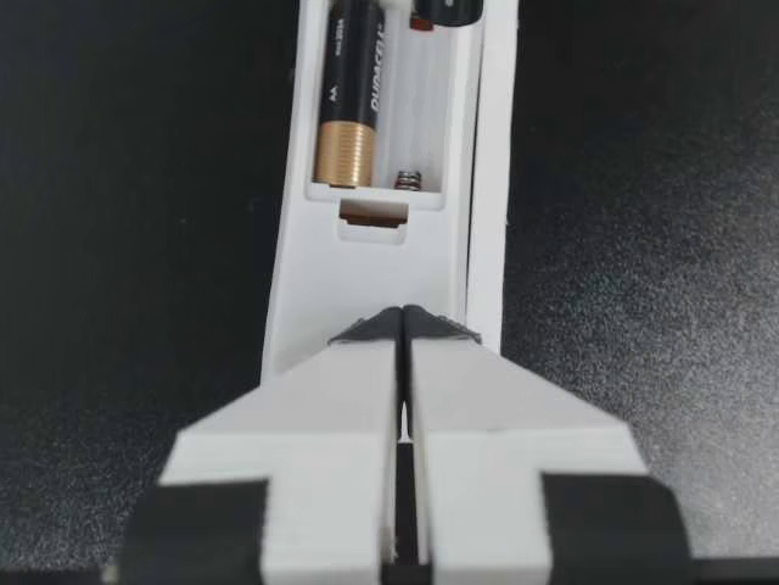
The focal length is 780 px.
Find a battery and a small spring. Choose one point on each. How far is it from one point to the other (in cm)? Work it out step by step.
Battery: at (356, 27), depth ≈ 18.9 cm
Small spring: at (409, 179), depth ≈ 18.7 cm
Offset in the image plane ≈ 4.0 cm
Depth offset = 18.9 - 18.7 = 0.2 cm
Total distance = √(offset in the image plane² + depth offset²) = √(4.0² + 0.2²) = 4.0 cm
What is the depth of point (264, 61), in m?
0.21
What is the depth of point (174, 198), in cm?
20.7
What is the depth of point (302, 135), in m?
0.19
